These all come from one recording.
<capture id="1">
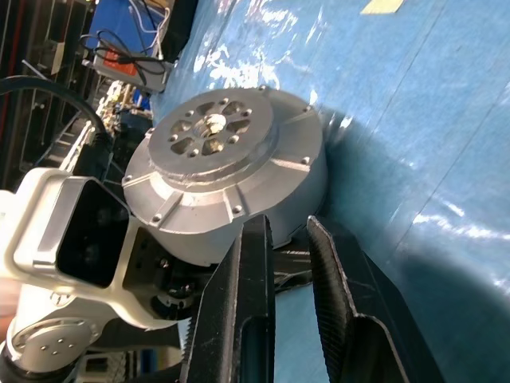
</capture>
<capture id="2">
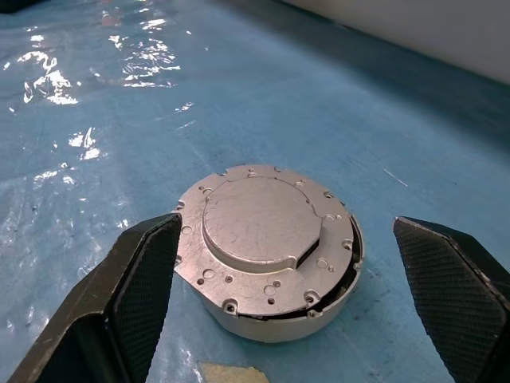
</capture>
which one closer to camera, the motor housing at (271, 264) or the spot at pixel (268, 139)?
It's the motor housing at (271, 264).

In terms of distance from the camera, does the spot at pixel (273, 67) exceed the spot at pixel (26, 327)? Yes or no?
yes

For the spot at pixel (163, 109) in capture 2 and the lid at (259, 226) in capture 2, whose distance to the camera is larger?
Farther: the spot at pixel (163, 109) in capture 2

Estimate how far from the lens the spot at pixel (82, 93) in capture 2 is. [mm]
Looks like 342 mm.

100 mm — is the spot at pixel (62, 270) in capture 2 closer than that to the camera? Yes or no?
no

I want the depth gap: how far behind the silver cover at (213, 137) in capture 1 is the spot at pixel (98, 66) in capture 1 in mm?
Roughly 518 mm farther from the camera.

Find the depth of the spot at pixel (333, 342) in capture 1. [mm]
70 mm, roughly.

